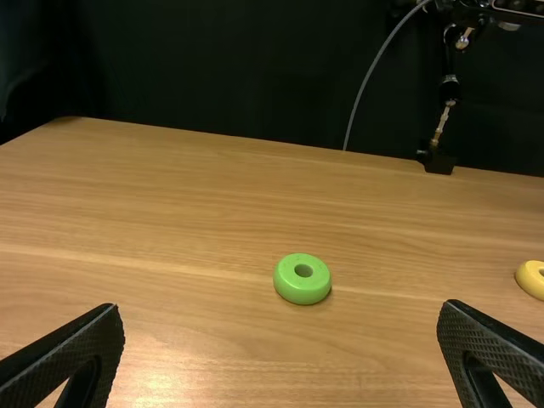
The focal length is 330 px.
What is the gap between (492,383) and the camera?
6.4cm

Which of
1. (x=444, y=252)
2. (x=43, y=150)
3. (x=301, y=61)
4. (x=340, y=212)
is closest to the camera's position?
(x=444, y=252)

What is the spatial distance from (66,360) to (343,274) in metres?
0.292

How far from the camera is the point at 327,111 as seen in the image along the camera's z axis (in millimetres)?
686

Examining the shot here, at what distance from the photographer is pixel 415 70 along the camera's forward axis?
2.076ft

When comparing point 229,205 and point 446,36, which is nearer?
point 229,205

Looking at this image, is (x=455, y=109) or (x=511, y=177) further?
(x=455, y=109)

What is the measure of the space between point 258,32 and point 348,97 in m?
0.212

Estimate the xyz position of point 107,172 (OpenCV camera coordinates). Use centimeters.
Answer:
(-22.4, -4.1, 44.2)

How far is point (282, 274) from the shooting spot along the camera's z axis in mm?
292

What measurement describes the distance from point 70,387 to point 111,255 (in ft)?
0.899

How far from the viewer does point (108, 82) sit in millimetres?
681

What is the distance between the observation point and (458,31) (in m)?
0.470

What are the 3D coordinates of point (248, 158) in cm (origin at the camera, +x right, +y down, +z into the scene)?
(-4.2, -7.0, 53.3)

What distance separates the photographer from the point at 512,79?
64.0 cm

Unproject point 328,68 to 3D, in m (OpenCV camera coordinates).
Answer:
(0.104, -0.260, 0.643)

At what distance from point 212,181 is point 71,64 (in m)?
0.449

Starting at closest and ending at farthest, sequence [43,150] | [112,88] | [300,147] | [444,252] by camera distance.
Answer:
[444,252] → [43,150] → [300,147] → [112,88]

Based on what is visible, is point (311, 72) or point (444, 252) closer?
point (444, 252)

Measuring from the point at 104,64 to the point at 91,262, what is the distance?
52.2cm

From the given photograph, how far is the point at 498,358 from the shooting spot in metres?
0.062

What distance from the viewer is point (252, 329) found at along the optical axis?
26.3cm

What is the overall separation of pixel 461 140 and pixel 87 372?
79.5 centimetres
